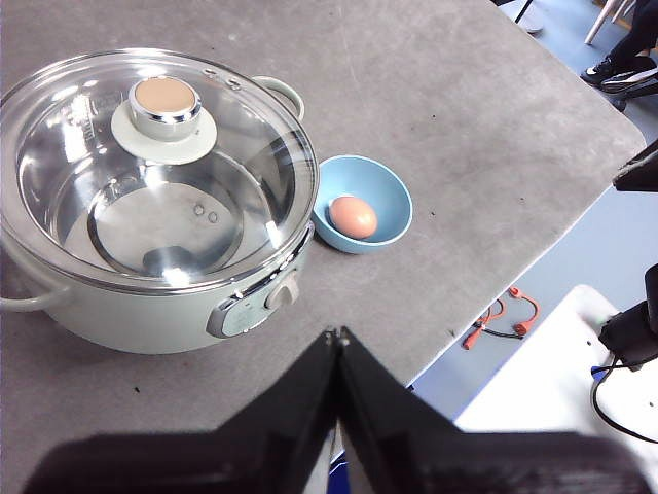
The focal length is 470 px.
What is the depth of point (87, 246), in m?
0.384
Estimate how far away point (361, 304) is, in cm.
49.6
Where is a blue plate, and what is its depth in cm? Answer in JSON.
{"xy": [396, 201], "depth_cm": 52.6}
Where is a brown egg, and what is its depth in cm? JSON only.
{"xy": [352, 216], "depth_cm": 49.9}
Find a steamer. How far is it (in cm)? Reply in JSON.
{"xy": [145, 298], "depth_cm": 31.1}
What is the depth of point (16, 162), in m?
0.337
